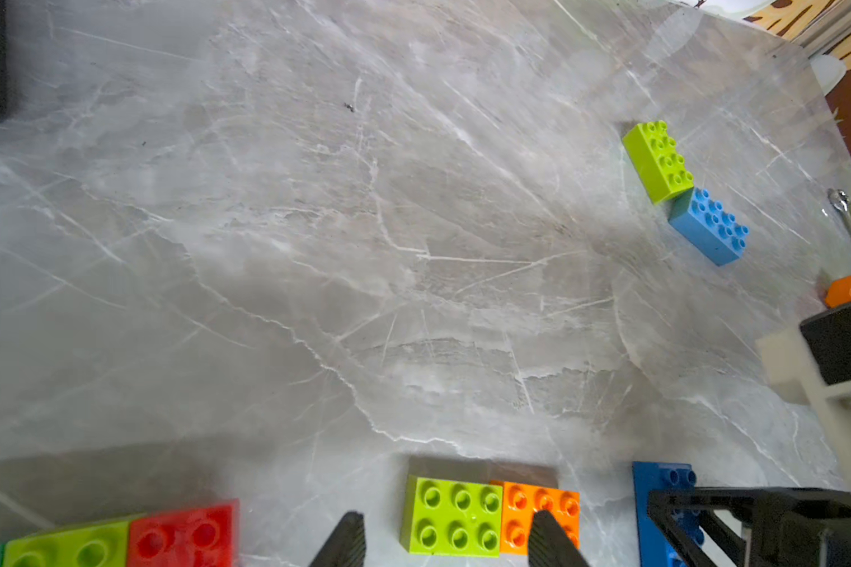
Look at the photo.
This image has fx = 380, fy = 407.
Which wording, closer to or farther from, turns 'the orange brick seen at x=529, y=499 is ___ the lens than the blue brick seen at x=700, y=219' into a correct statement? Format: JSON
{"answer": "closer to"}
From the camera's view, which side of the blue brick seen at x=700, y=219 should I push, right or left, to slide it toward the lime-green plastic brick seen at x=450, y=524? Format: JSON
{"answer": "right"}
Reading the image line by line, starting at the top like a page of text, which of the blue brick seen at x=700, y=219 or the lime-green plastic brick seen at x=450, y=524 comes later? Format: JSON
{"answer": "the lime-green plastic brick"}
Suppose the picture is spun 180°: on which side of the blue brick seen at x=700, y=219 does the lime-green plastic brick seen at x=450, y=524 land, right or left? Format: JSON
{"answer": "right"}
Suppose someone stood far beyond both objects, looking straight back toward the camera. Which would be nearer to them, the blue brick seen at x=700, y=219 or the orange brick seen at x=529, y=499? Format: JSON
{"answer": "the blue brick"}
